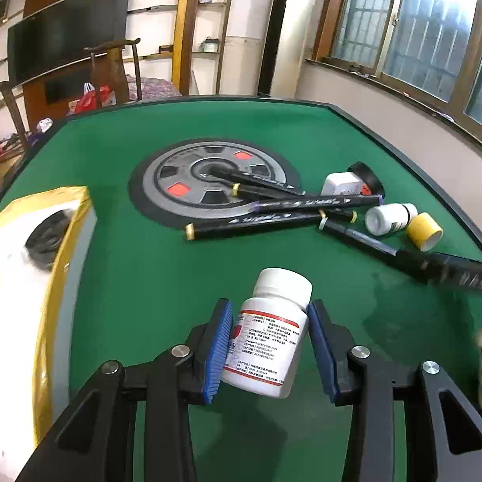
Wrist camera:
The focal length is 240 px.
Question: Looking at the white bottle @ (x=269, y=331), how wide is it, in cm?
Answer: around 3.2 cm

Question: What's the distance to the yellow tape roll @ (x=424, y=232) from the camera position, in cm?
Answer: around 25.0 cm

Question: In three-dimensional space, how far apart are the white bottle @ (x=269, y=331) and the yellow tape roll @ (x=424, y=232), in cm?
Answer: around 24.7 cm

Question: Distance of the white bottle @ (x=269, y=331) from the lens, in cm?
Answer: around 10.0 cm

